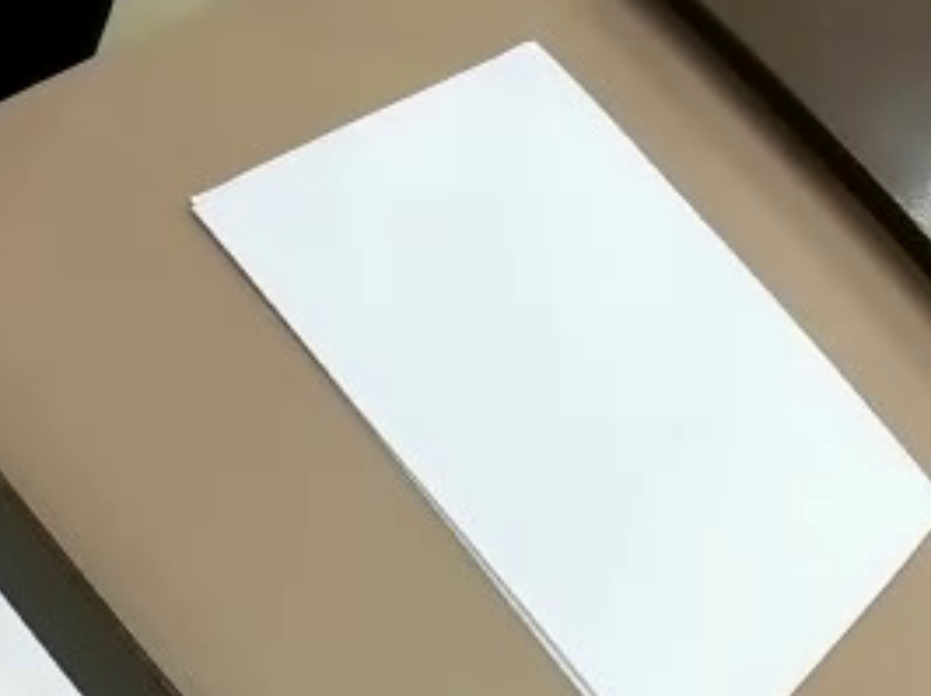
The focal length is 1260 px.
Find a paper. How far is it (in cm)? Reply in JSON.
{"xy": [610, 410], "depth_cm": 50.4}
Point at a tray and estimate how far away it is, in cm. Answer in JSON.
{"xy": [901, 54], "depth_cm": 66.9}
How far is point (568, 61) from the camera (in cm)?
58.3
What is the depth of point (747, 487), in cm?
51.1
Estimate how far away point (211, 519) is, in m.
0.44
